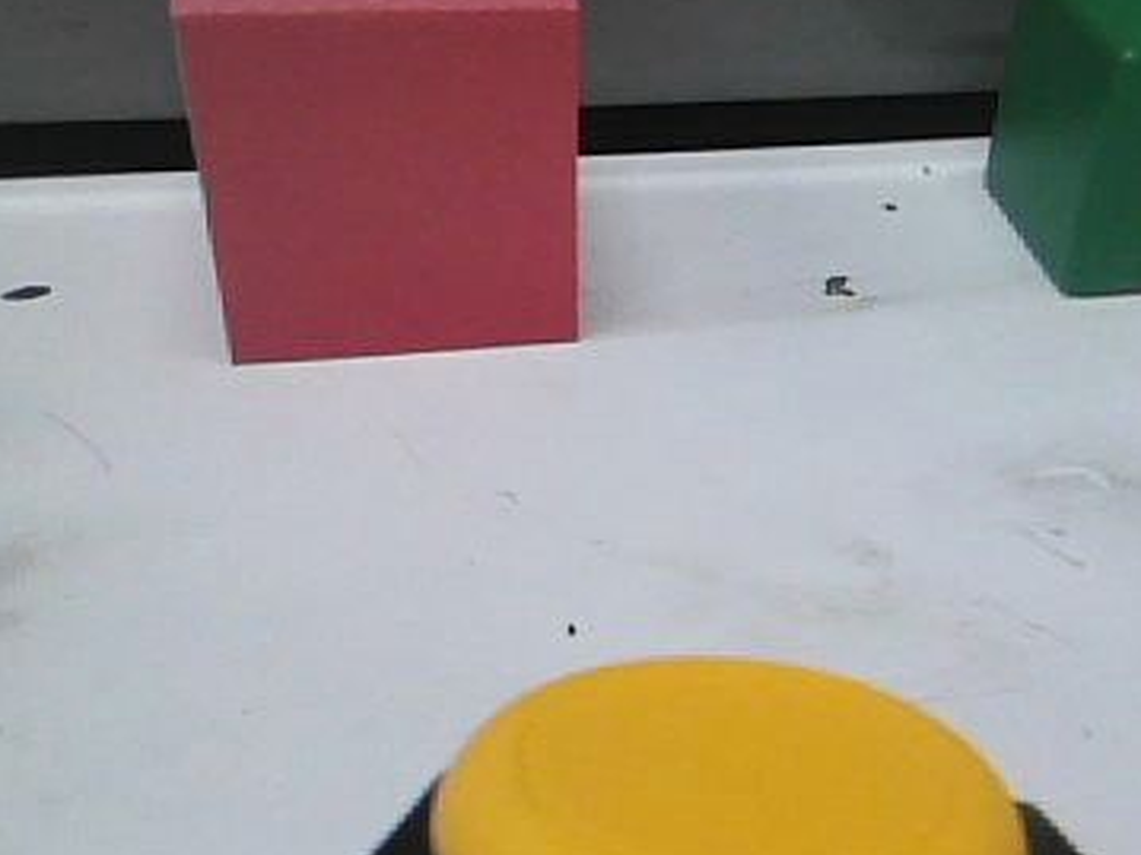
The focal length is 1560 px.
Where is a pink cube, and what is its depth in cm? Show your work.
Pixel: (379, 27)
Opposite edges: (192, 119), (576, 119)
Span in the image = 576 - 192 = 384 px
Physical span ≈ 5.7 cm
Distance from the camera = focal length * physical span / span in the image = 1560 * 5.7 / 384 = 23.2 cm
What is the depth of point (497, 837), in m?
0.097
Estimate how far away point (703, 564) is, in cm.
23.4
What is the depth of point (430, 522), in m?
0.236
